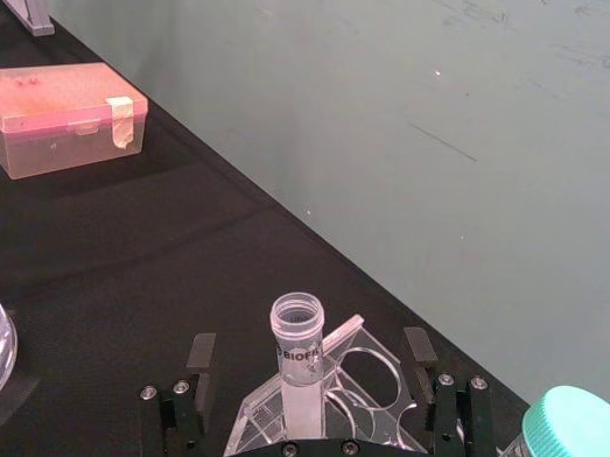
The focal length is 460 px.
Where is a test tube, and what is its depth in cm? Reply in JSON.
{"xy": [298, 317], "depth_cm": 16.4}
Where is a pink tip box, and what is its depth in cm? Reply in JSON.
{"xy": [47, 119], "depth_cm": 34.1}
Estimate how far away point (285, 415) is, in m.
0.173
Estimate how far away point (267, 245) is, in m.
0.365
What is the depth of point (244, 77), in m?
0.914
